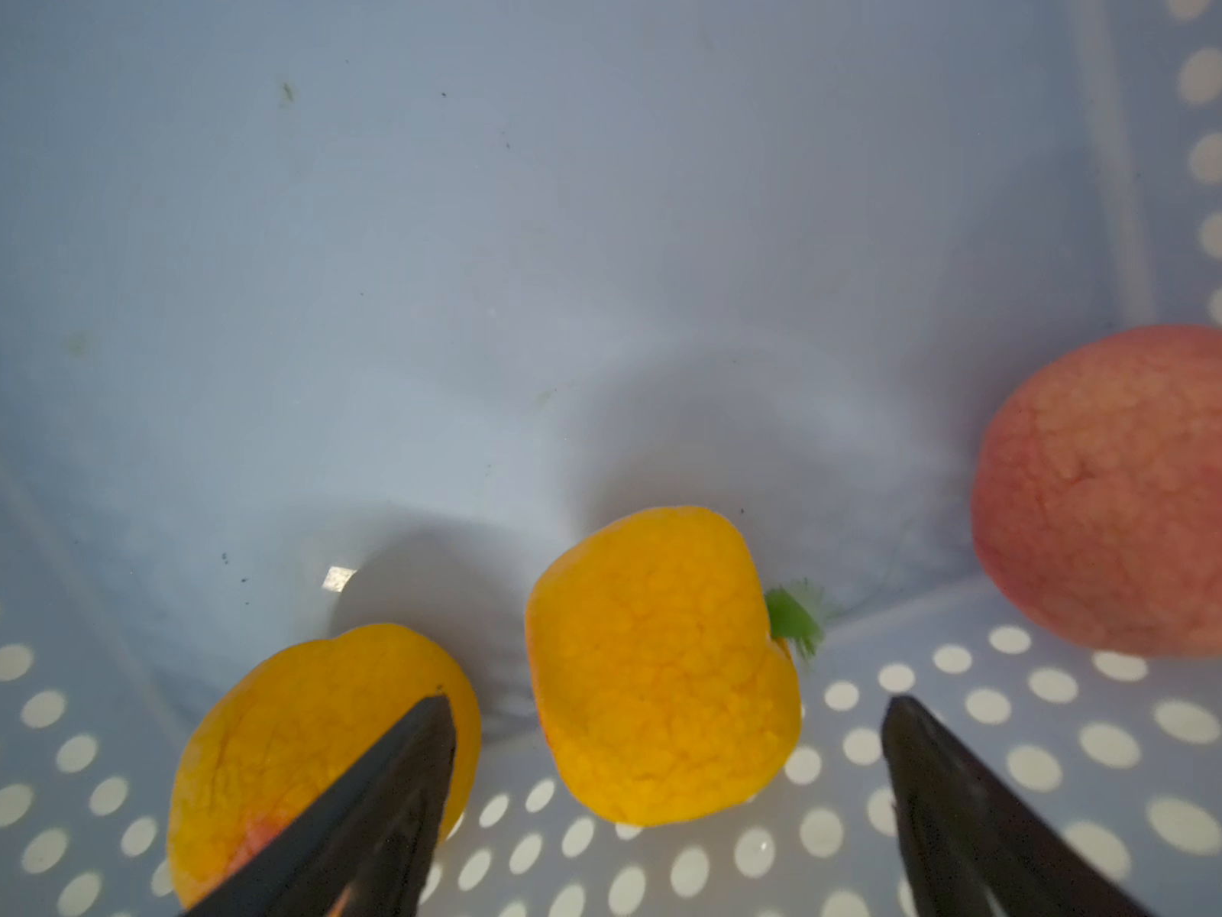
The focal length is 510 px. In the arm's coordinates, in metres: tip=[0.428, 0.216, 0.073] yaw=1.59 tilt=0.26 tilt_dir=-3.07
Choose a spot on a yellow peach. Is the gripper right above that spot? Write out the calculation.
Yellow peach: pixel (661, 659)
Where the gripper would land: (666, 732)
Offset right in the image ≈ -0.002 m
Offset up in the image ≈ 0.011 m
Image right, in the arm's axes = (cos(yaw), sin(yaw)) = (cos(1.59), sin(1.59)) = (-0.019, 1.000)
Image up, in the arm's axes = (-sin(yaw), cos(yaw)) = (-1.000, -0.019)
Move = offset right * image right + offset up * image up = -0.002 * (-0.019, 1.000) + 0.011 * (-1.000, -0.019) = (-0.011, -0.002) m
Goal = tip + move = (0.428, 0.216) + (-0.011, -0.002) = (0.417, 0.214) m
Distance to move = sqrt((-0.011)^2 + (-0.002)^2) = 0.011 m
Lined up (within 0.02 m)? 0.011 < 0.02, so yes
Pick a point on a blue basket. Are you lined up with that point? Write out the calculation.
Blue basket: pixel (502, 238)
Where the gripper would land: (666, 732)
Offset right in the image ≈ -0.041 m
Offset up in the image ≈ 0.088 m
Image right, in the arm's axes = (cos(yaw), sin(yaw)) = (cos(1.59), sin(1.59)) = (-0.019, 1.000)
Image up, in the arm's axes = (-sin(yaw), cos(yaw)) = (-1.000, -0.019)
Move = offset right * image right + offset up * image up = -0.041 * (-0.019, 1.000) + 0.088 * (-1.000, -0.019) = (-0.087, -0.043) m
Goal = tip + move = (0.428, 0.216) + (-0.087, -0.043) = (0.341, 0.173) m
Distance to move = sqrt((-0.087)^2 + (-0.043)^2) = 0.097 m
Lined up (within 0.02 m)? 0.097 >= 0.02, so no
